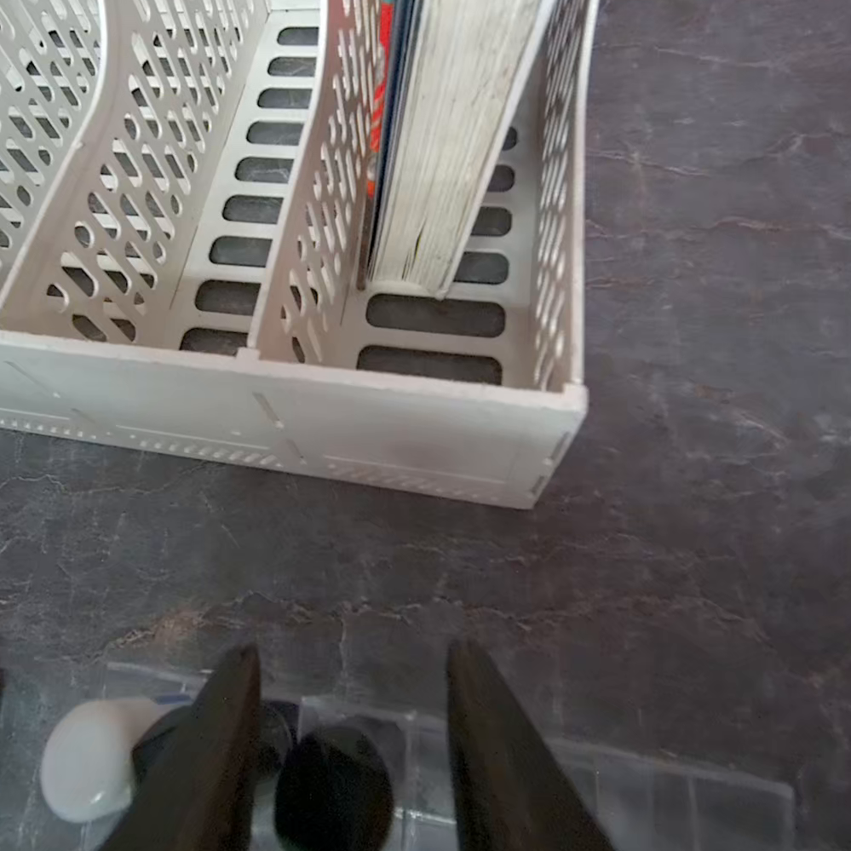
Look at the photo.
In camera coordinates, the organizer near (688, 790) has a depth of 7 inches.
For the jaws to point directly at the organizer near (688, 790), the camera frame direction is down.
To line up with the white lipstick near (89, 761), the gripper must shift left.
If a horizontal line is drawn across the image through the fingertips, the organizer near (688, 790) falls below it.
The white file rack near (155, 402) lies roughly 4 inches from the fingertips.
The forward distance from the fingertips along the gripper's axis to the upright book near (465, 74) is 4 inches.
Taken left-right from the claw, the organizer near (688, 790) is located 4 inches right.
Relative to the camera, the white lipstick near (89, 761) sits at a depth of 4 inches.
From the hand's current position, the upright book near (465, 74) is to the right.
